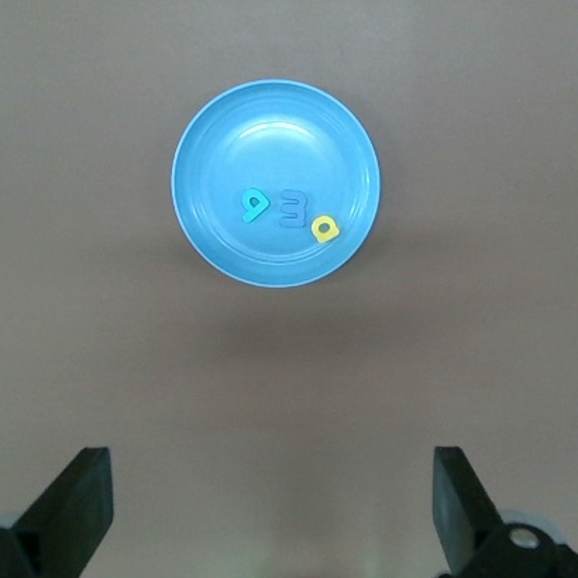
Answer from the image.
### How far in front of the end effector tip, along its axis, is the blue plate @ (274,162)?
14.9in from the fingertips.

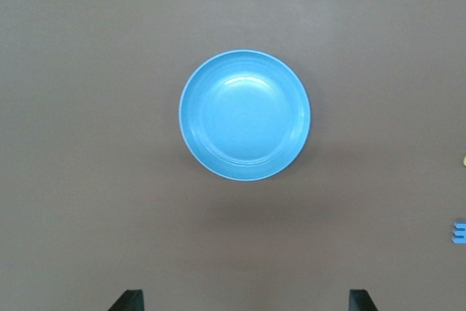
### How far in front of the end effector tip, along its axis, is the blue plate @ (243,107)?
15.3in from the fingertips.

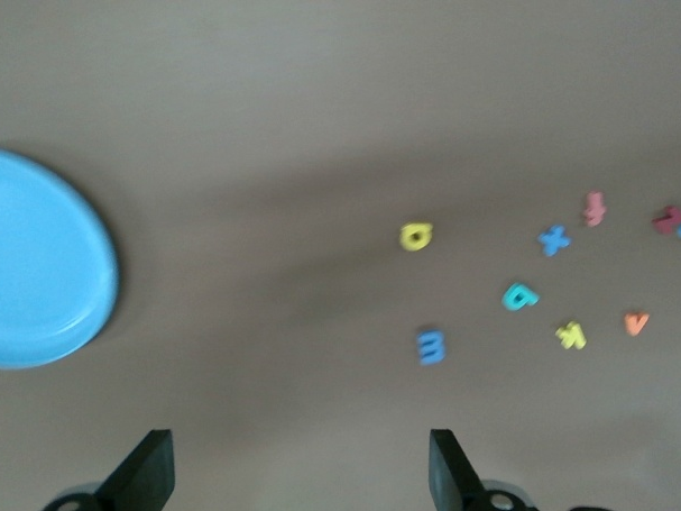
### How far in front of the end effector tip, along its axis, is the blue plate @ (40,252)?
8.9in from the fingertips.

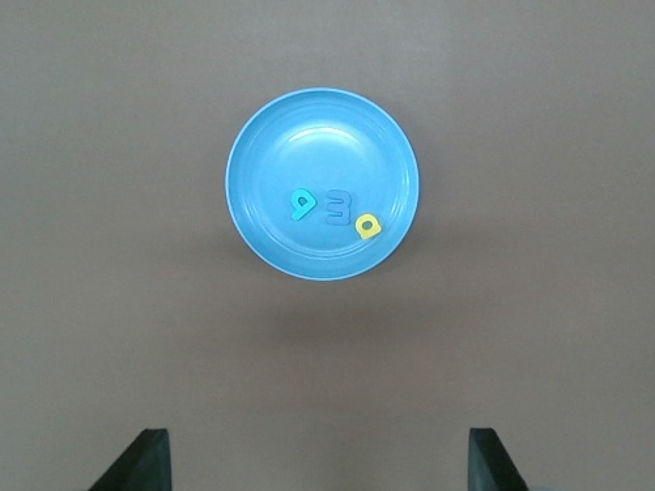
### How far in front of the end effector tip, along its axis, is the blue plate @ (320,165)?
14.9in from the fingertips.

